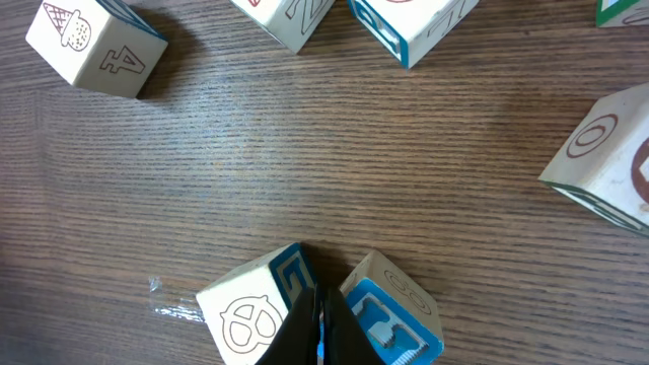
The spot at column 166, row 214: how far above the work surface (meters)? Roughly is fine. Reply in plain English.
Its height is 0.00m.
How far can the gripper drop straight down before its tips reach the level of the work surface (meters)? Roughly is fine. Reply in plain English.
I'd estimate 0.03m.
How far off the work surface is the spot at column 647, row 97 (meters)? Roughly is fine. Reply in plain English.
It's 0.03m up.
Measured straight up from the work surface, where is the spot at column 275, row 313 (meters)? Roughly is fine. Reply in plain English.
Its height is 0.03m.
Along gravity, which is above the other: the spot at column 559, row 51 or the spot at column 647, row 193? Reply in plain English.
The spot at column 647, row 193 is higher.
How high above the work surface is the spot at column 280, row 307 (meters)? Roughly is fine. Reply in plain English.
Its height is 0.03m.
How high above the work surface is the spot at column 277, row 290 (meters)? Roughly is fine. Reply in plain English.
Its height is 0.03m.
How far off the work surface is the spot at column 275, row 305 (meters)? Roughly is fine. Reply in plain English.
Its height is 0.03m.
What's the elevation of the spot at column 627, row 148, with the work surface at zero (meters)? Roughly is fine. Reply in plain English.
It's 0.03m up.
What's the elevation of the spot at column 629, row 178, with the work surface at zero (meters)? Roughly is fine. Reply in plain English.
It's 0.03m up.
